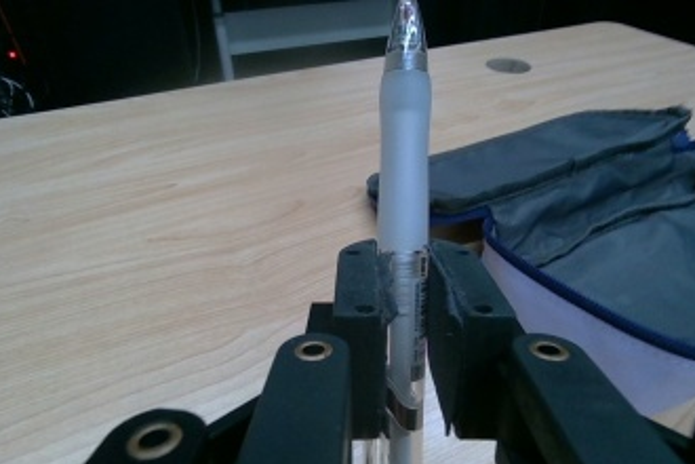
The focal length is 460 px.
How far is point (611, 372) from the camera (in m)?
0.17
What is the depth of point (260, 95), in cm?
44.1
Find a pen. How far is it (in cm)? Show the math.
Pixel: (405, 93)
Edge pixels: (379, 252), (425, 253)
Span in the image = √((425 - 379)² + (253 - 252)²) = 46 px
Actual span ≈ 1.1 cm
Distance = focal length × actual span / span in the image = 460 × 1.1 / 46 = 11.0 cm
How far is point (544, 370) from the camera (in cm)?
6.7
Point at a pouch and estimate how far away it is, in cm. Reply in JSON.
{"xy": [641, 220], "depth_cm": 27.8}
